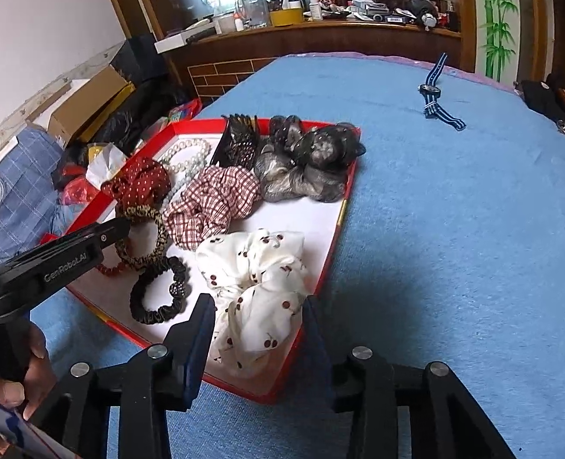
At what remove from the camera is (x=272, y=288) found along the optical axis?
0.12m

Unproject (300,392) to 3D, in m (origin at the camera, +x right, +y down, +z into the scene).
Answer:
(0.013, 0.097, 0.139)

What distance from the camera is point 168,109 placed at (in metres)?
1.02

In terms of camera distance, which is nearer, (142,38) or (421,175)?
(421,175)

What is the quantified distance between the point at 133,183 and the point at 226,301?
176 millimetres

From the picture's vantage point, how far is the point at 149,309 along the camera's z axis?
0.18 m

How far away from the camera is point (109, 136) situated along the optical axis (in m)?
0.78

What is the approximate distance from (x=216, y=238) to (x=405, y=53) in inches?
30.64

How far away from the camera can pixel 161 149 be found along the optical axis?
0.33m

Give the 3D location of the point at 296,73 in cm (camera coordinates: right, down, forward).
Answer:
(3.6, -33.2, 49.9)

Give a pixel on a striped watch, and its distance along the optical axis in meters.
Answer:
(436,93), 0.357 meters

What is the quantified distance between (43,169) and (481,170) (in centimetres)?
137.0

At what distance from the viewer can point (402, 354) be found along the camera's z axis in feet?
0.47

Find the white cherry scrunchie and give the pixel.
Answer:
(258, 280)

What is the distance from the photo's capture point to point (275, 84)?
0.47 metres

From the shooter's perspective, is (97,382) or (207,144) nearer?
(97,382)

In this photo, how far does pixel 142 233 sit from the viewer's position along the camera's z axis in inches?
9.26

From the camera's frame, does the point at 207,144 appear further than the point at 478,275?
Yes

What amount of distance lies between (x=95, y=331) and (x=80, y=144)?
0.97m

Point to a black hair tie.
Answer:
(158, 293)
